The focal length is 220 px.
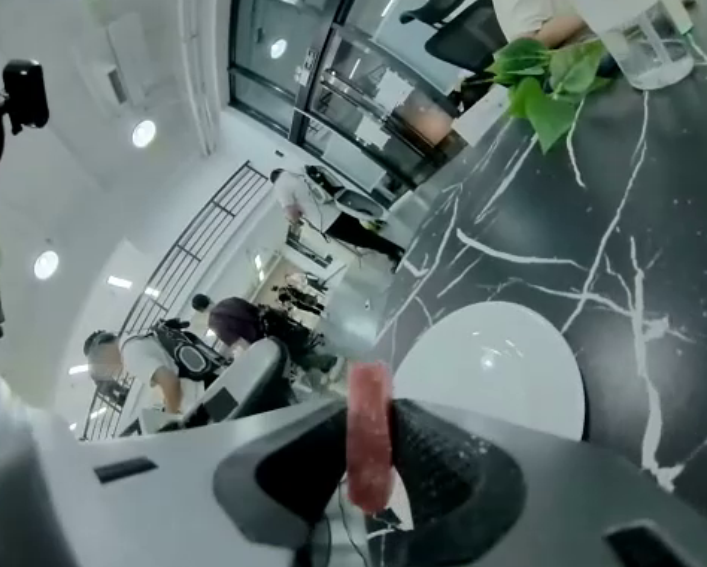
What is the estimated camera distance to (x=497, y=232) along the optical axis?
0.197m

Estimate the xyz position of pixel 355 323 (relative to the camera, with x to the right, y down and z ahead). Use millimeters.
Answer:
(25, 476, 2682)

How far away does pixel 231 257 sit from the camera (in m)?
4.468

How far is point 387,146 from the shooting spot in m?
3.585

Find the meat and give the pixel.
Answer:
[370, 436]

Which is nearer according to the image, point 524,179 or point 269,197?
point 524,179

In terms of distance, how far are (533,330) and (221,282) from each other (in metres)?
5.332

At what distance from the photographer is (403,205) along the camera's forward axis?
4155 mm

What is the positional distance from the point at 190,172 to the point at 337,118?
12.101ft

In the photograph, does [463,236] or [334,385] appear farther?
[334,385]

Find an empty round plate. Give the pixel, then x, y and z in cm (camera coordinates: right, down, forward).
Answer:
(497, 358), at (9.0, 4.8, 12.2)

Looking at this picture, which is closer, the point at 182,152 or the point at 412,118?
the point at 412,118

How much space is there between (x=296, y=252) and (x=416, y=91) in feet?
15.384

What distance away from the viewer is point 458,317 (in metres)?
0.167

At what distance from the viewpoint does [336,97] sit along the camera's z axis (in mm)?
3117

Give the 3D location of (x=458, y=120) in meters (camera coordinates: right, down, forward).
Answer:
(1.102, -1.772, 1.977)

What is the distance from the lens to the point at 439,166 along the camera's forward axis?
342.0 centimetres

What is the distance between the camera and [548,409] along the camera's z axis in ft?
0.253

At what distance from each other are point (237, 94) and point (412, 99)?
3.907 metres
